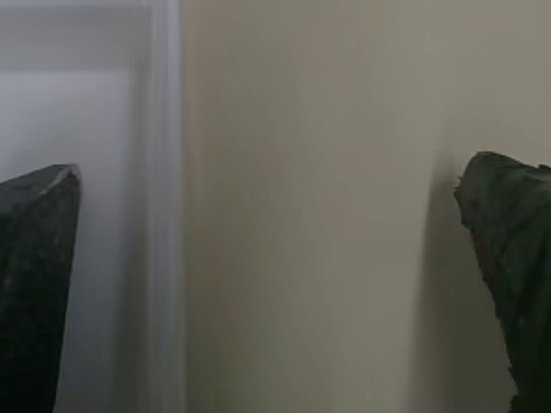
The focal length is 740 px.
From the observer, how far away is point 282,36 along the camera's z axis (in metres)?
0.120

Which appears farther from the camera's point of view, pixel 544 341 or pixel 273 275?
pixel 273 275

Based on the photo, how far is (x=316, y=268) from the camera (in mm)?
107

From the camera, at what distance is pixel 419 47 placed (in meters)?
0.121

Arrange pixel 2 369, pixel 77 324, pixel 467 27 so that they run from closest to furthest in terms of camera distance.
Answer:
pixel 2 369 → pixel 77 324 → pixel 467 27

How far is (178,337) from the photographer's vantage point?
100 mm

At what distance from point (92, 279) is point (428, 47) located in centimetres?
6.4

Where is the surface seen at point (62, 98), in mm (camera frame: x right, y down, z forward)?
(-33, -17, 111)

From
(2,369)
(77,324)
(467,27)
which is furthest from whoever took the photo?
(467,27)

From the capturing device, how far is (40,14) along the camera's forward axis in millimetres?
112

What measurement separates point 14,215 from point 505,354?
0.067 m

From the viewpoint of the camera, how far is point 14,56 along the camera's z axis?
0.367 ft

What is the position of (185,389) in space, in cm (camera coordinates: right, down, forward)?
(-1.2, 2.3, 9.8)

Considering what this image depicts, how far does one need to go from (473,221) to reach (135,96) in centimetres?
5.2

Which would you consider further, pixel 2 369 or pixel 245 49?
pixel 245 49

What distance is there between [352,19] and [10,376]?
0.260ft

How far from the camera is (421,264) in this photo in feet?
0.359

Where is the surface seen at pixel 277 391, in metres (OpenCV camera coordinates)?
(0.000, 0.024, 0.101)

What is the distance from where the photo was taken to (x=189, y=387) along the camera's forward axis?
0.324ft

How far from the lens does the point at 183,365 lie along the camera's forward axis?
0.099 m

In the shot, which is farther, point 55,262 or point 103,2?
point 103,2

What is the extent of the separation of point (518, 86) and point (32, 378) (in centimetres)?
8.4
